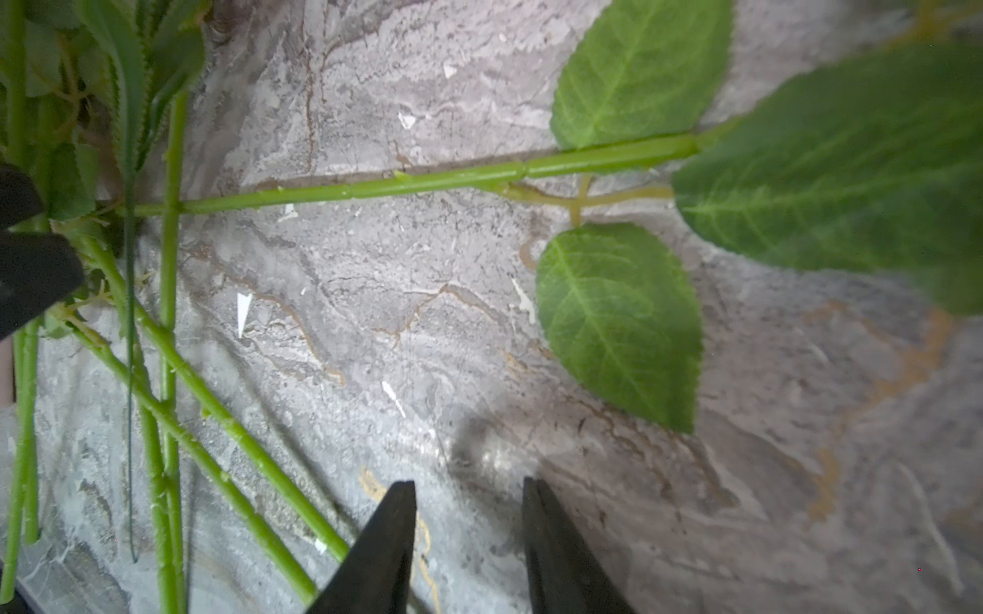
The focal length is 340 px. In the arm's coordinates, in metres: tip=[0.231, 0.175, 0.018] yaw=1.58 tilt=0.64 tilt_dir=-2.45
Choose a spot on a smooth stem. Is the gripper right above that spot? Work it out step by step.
Smooth stem: at (268, 540)
Where the gripper would land: (489, 481)
Error right in the image ≈ -0.080 m
Error up in the image ≈ -0.030 m
Image right, in the arm's axes = (cos(yaw), sin(yaw)) = (cos(1.58), sin(1.58)) = (-0.009, 1.000)
Image up, in the arm's axes = (-sin(yaw), cos(yaw)) = (-1.000, -0.009)
Move = error right × image right + error up × image up = -0.080 × (-0.009, 1.000) + (-0.030) × (-1.000, -0.009) = (0.031, -0.080) m
New position = tip + move = (0.231, 0.175) + (0.031, -0.080) = (0.262, 0.095) m
Length of the move = √(0.031² + (-0.080)²) = 0.086 m
Lined up (within 0.02 m)? 0.086 ≥ 0.02, so no
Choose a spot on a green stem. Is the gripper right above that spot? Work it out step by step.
Green stem: at (650, 152)
Where the gripper would land: (489, 481)
Error right in the image ≈ 0.044 m
Error up in the image ≈ 0.084 m
Image right, in the arm's axes = (cos(yaw), sin(yaw)) = (cos(1.58), sin(1.58)) = (-0.009, 1.000)
Image up, in the arm's axes = (-sin(yaw), cos(yaw)) = (-1.000, -0.009)
Move = error right × image right + error up × image up = 0.044 × (-0.009, 1.000) + 0.084 × (-1.000, -0.009) = (-0.084, 0.043) m
New position = tip + move = (0.231, 0.175) + (-0.084, 0.043) = (0.147, 0.218) m
Length of the move = √((-0.084)² + 0.043²) = 0.094 m
Lined up (within 0.02 m)? 0.094 ≥ 0.02, so no
